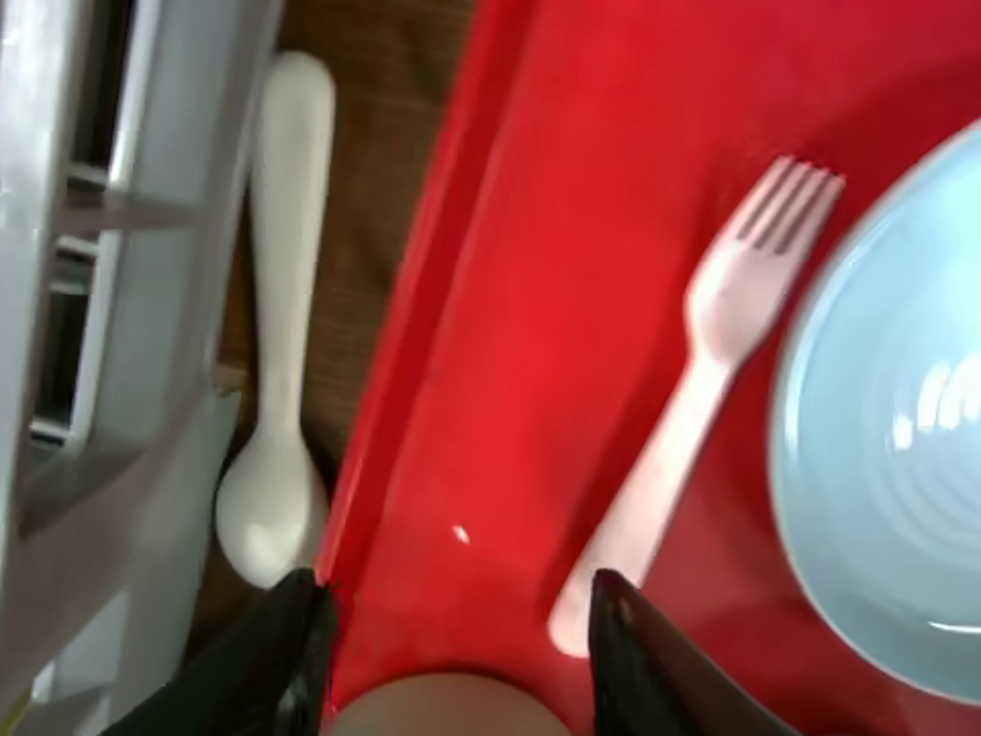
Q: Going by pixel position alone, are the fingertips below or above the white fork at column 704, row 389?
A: Below
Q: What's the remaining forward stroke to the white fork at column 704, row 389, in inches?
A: 3.9 inches
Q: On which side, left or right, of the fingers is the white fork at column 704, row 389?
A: Right
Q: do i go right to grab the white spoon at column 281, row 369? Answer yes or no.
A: No
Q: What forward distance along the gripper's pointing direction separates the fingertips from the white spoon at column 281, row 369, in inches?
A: 4.1 inches
